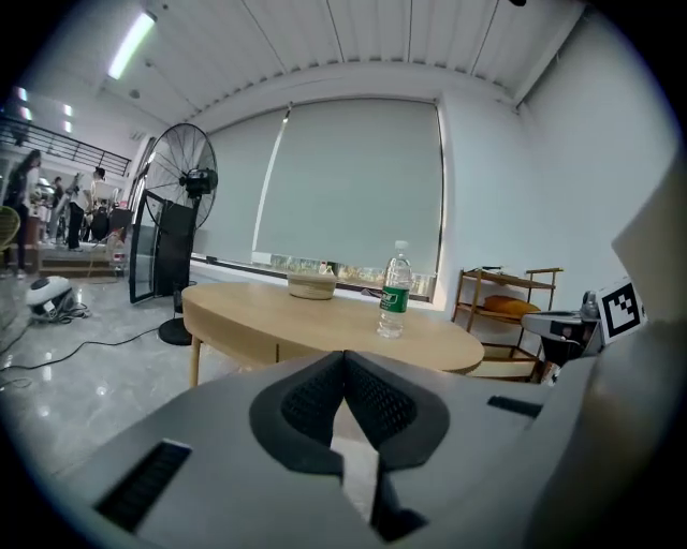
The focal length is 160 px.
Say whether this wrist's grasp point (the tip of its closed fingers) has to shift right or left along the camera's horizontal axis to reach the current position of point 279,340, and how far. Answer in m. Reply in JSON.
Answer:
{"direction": "left", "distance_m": 0.136}

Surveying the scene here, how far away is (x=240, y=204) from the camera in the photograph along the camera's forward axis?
5.696ft

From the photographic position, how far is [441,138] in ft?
4.25

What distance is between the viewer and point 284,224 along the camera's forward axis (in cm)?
159.9

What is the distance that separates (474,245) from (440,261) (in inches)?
12.59

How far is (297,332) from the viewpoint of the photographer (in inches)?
12.90

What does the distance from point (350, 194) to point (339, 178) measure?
21.6 cm

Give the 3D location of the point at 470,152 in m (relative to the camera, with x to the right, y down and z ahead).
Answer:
(1.133, -1.060, 1.059)

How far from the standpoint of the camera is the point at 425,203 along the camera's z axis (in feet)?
4.42

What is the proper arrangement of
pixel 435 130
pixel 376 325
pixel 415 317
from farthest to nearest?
pixel 435 130, pixel 415 317, pixel 376 325

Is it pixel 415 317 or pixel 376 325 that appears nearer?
pixel 376 325

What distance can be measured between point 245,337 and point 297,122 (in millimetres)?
2411

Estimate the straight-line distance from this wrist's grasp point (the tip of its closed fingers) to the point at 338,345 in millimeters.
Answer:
206

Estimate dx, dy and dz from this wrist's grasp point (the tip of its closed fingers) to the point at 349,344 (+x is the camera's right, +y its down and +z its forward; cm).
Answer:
(0.1, 9.4, 19.3)

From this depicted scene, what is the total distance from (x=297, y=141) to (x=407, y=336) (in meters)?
2.20

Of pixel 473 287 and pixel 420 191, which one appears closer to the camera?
pixel 473 287

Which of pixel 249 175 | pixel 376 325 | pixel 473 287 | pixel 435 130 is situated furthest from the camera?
pixel 249 175

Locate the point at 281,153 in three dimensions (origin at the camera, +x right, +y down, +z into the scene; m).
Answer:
(-0.750, -1.380, 1.623)

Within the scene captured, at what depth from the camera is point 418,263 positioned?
1.36 metres

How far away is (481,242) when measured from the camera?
106.0 cm

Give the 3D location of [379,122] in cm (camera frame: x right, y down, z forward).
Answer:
(37.9, -162.6, 141.3)

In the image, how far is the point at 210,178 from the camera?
85.6 centimetres

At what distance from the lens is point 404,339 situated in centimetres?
35.6

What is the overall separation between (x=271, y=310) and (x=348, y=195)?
1.35 metres

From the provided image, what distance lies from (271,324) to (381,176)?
61.80 inches

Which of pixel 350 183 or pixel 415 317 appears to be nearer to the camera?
pixel 415 317

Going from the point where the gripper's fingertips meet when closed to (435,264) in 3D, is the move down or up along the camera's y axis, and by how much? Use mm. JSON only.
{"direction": "up", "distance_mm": 102}
